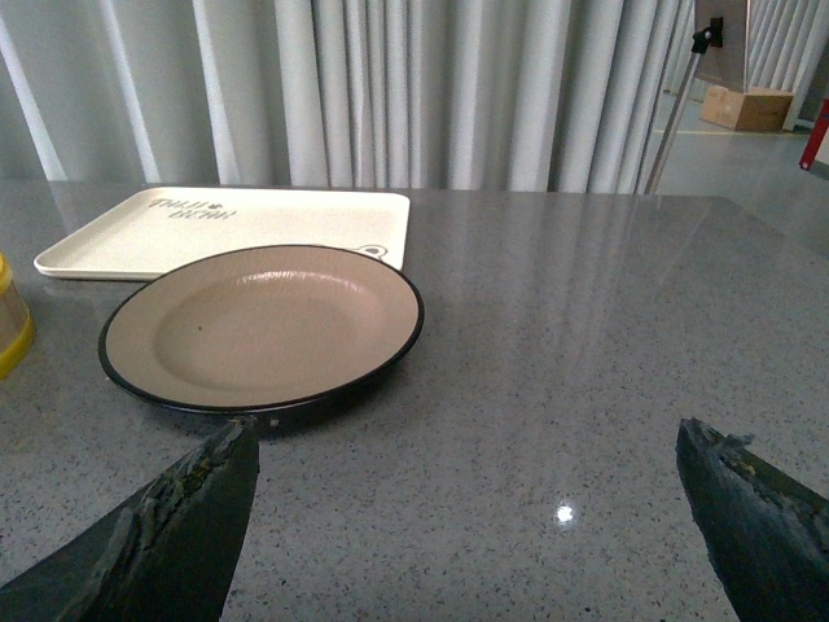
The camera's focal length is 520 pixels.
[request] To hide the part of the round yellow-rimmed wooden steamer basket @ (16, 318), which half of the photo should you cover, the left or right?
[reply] Left.
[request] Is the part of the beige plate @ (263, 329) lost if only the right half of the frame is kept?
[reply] Yes.
